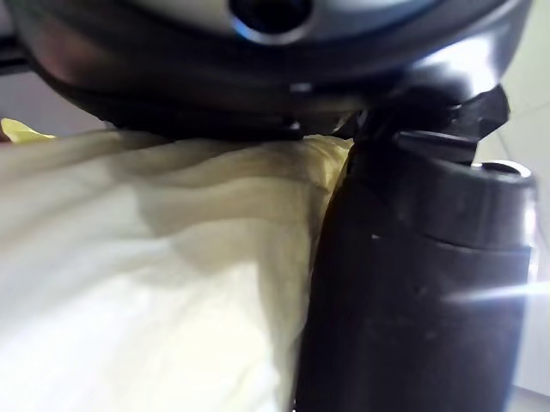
Along the camera's viewing axis, point [362, 148] is 60mm out.
Relative to the camera, point [33, 344] sits at a depth of 42mm.
The distance between the lens and point [454, 193] is 50mm.
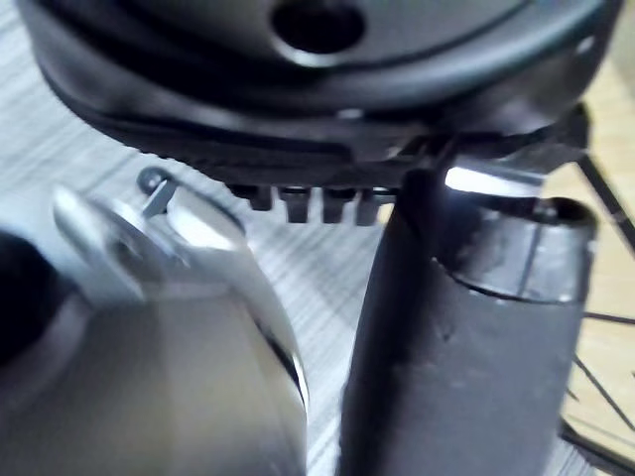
Along the camera's viewing axis, point [181, 157] is 66mm out.
Relative to the camera, point [575, 335] sits at a depth of 47mm.
The distance between the lens and point [220, 459] is 90mm.
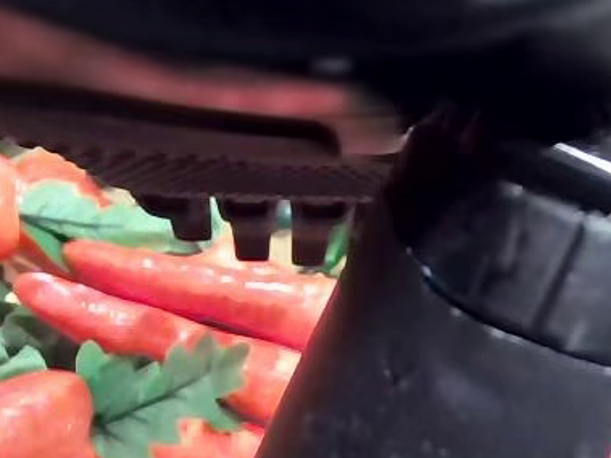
Along the camera's viewing axis, point [373, 157] is 63mm out.
Relative to the camera, point [216, 387] sits at a depth of 188mm.
The distance between the lens and point [4, 429] is 151mm.
